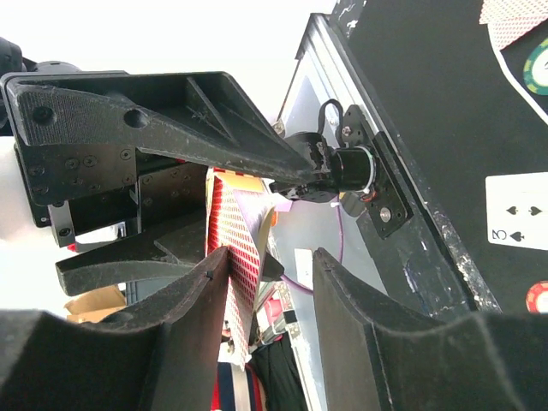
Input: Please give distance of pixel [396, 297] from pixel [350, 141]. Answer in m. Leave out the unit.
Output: 0.237
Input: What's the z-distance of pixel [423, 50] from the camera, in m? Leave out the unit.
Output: 0.375
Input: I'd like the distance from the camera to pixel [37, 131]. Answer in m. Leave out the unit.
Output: 0.129
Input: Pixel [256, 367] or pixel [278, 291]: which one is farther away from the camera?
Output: pixel [256, 367]
